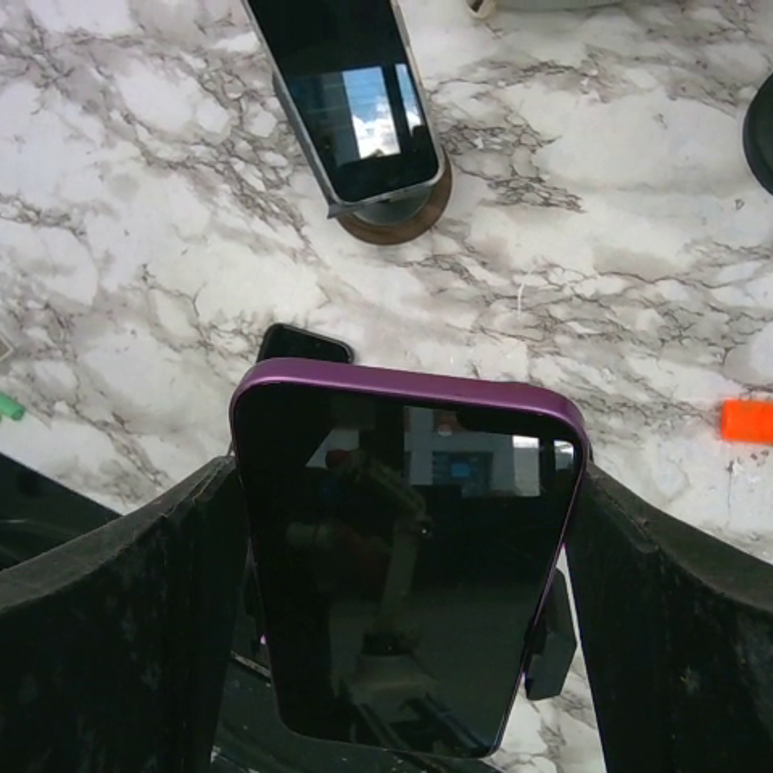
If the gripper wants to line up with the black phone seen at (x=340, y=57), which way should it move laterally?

left

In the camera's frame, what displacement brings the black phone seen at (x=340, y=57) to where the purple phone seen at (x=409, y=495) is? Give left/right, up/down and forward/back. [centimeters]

right by 4.4 cm, down by 20.3 cm and back by 20.8 cm

